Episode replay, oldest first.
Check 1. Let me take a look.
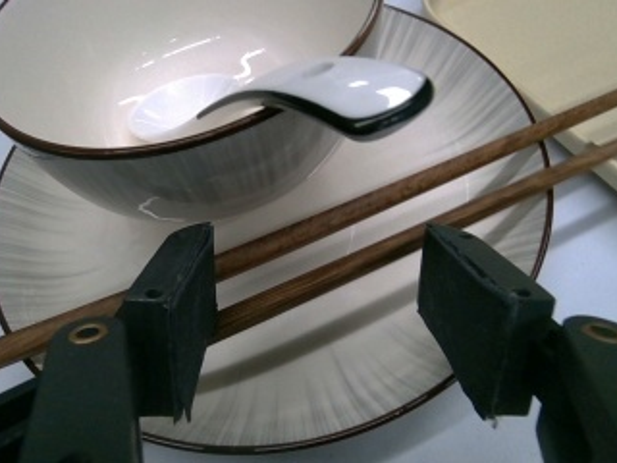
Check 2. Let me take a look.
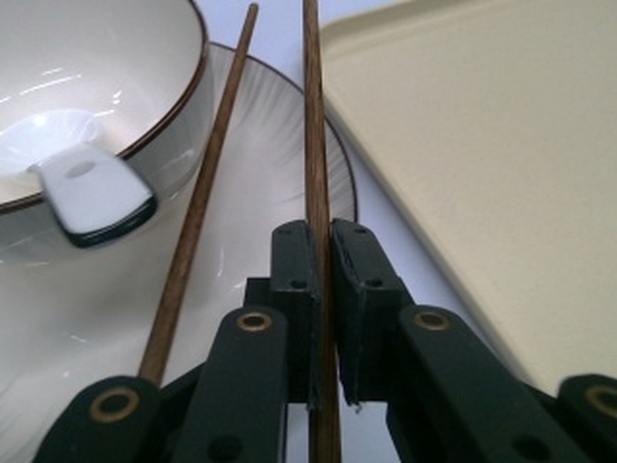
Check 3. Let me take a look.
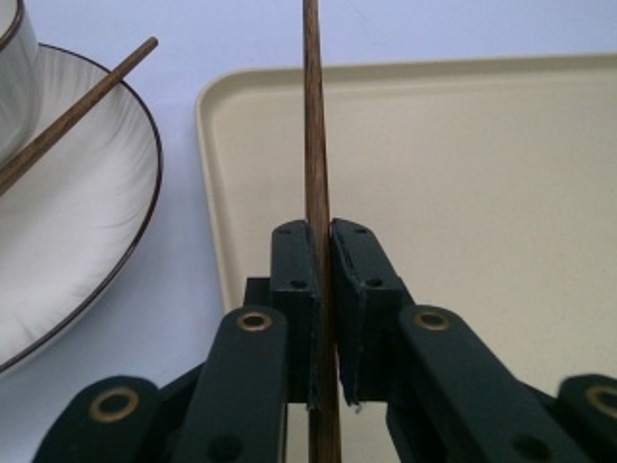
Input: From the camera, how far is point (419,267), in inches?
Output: 7.1 inches
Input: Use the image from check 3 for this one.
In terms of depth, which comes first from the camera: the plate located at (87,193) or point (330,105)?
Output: The plate located at (87,193)
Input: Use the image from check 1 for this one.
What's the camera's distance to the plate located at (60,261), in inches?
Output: 5.5 inches
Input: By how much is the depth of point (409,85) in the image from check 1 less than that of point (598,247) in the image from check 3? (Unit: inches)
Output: 5.4 inches
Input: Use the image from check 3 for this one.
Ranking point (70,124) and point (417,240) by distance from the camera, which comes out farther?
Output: Point (417,240)
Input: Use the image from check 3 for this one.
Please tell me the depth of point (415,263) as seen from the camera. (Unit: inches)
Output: 7.1 inches
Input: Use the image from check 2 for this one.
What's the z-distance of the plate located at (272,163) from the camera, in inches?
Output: 7.1 inches
